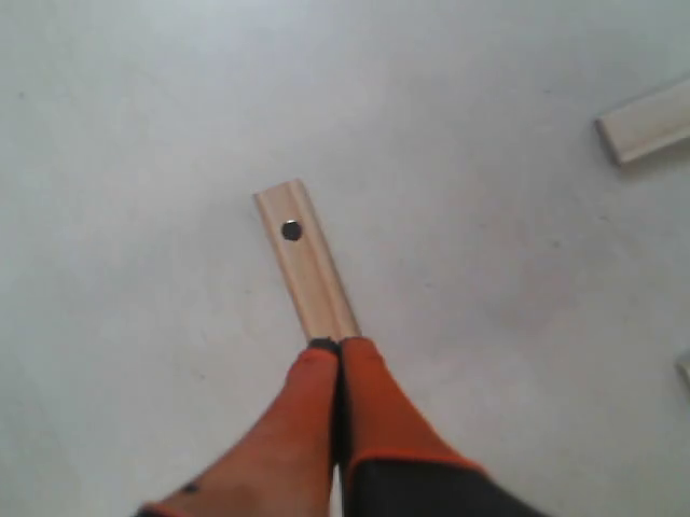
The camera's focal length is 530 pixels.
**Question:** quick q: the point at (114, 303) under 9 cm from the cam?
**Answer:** No

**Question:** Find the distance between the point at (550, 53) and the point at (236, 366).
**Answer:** 15.9 cm

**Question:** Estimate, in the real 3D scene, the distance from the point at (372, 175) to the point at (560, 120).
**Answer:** 6.8 cm

